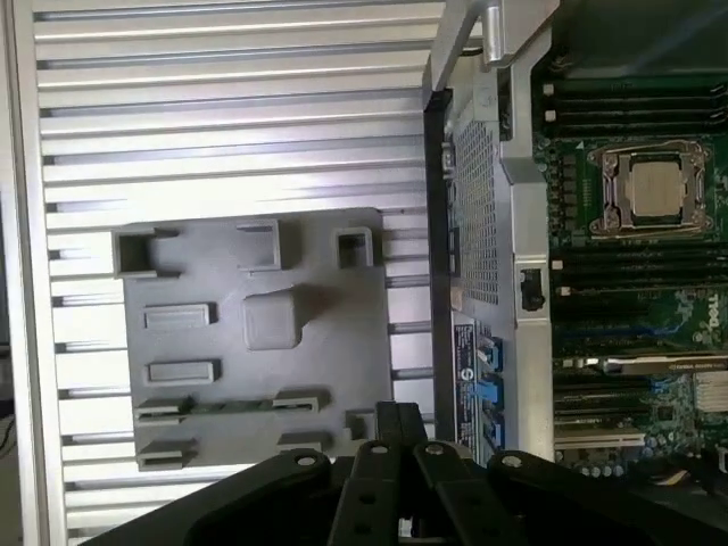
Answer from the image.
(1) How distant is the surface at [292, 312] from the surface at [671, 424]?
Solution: 33.3 cm.
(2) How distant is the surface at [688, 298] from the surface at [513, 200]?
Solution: 25.3 cm.
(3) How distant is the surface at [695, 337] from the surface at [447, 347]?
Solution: 20.2 cm.
